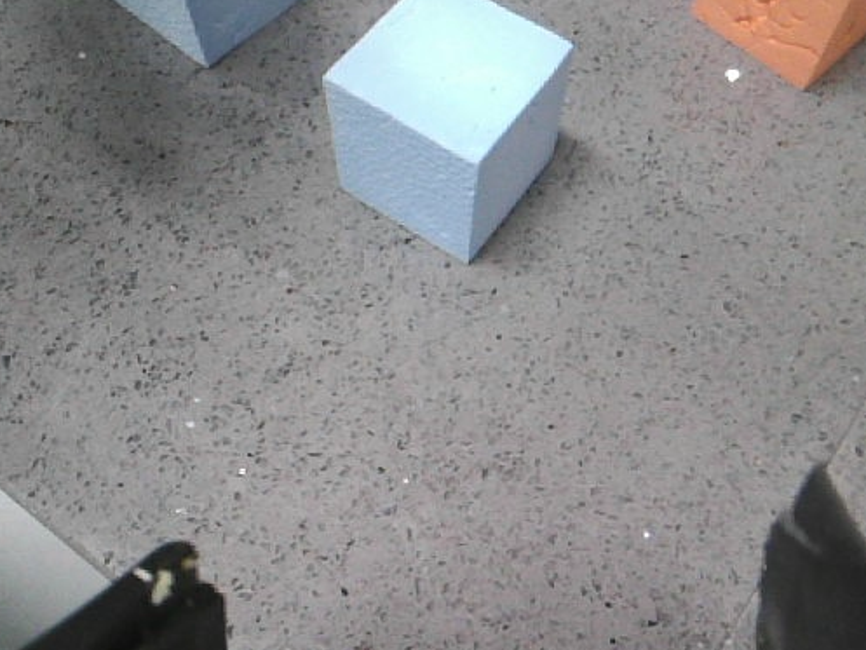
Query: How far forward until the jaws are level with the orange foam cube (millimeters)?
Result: About 263 mm, forward only.
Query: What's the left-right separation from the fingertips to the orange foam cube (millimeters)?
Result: Around 122 mm to the right.
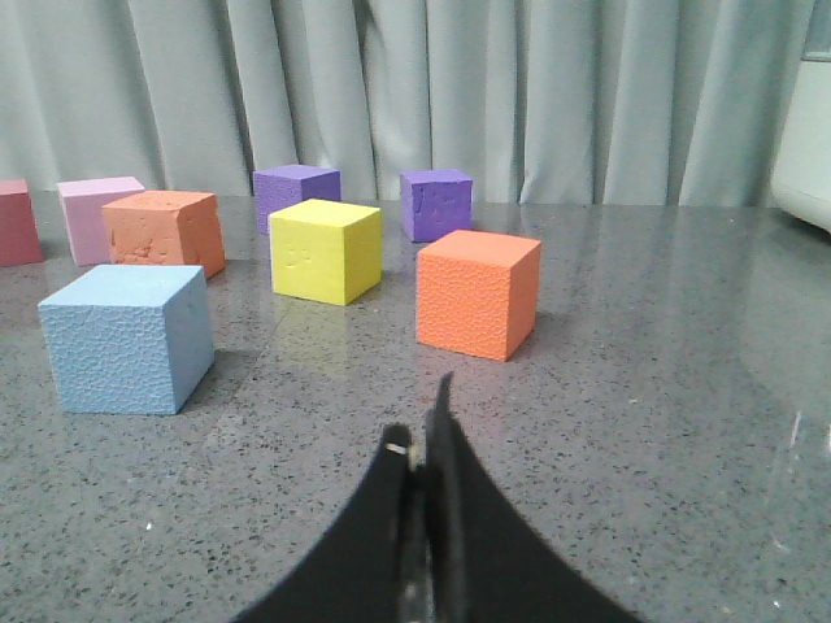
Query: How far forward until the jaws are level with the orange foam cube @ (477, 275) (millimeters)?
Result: About 249 mm, forward only.
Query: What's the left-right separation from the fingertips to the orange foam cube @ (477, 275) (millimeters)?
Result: Around 33 mm to the right.
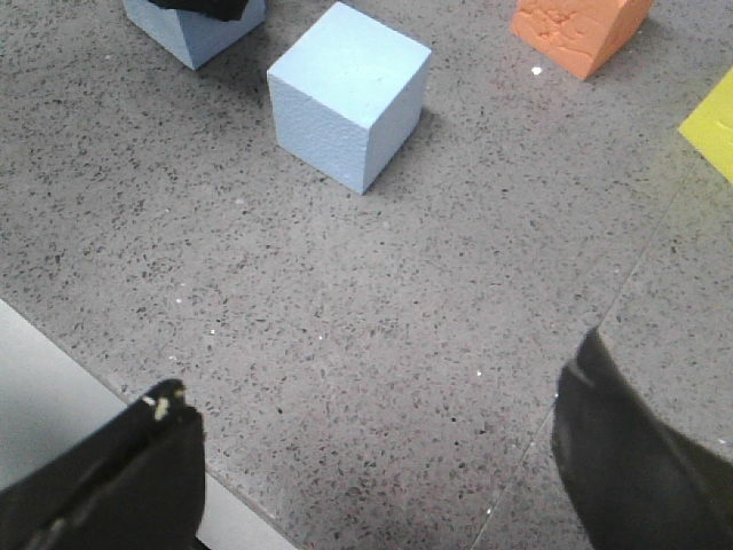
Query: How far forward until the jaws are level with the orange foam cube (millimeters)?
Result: About 262 mm, forward only.
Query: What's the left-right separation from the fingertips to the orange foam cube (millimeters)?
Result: Around 122 mm to the right.
